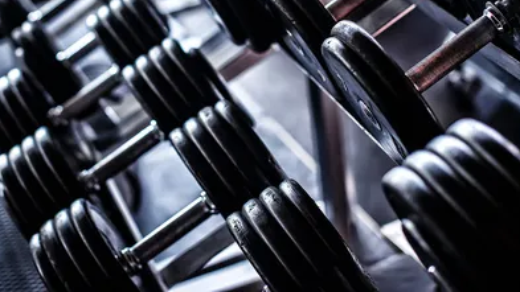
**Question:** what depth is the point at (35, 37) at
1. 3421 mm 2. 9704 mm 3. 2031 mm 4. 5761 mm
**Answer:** 3. 2031 mm

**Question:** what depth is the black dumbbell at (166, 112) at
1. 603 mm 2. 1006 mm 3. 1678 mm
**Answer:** 3. 1678 mm

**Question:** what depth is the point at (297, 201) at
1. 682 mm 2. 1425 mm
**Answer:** 2. 1425 mm

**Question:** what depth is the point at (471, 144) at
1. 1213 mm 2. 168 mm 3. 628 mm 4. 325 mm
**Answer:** 1. 1213 mm

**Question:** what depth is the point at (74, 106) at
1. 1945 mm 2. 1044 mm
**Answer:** 1. 1945 mm

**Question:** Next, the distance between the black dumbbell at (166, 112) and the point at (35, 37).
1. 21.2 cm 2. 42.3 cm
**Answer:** 2. 42.3 cm

